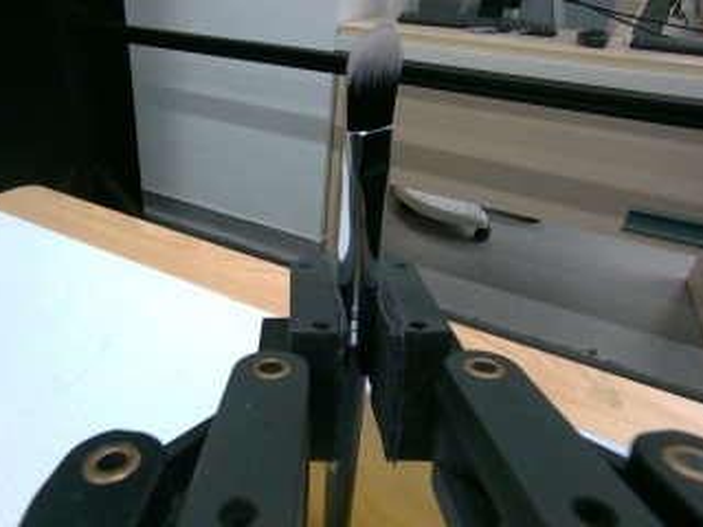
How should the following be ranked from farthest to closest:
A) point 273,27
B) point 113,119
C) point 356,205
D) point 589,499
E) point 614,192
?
point 113,119
point 273,27
point 614,192
point 356,205
point 589,499

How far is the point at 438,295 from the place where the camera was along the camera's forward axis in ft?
5.067

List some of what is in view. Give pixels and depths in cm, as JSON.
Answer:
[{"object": "black-handled makeup brush", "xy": [365, 121], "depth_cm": 8.5}]

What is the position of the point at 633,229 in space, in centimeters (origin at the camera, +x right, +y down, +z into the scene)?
(68.7, -8.4, 123.4)

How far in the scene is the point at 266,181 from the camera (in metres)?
1.594

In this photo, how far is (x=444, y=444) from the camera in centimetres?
7.6

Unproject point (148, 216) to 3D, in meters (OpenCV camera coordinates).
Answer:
(-0.771, -0.180, 1.744)

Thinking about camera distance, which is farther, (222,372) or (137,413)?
(222,372)

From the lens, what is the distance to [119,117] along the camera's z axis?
4.617ft

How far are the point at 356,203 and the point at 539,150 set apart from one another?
4.157 feet

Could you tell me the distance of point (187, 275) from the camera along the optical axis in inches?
17.93

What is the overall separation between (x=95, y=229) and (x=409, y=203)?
1.545 m

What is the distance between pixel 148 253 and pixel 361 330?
44.5 centimetres

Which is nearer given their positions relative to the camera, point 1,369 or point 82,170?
point 1,369

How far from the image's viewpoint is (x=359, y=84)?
8.3 centimetres

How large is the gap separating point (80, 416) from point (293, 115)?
128.8cm

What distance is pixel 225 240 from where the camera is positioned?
163.4 cm

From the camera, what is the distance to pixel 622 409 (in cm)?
35.8
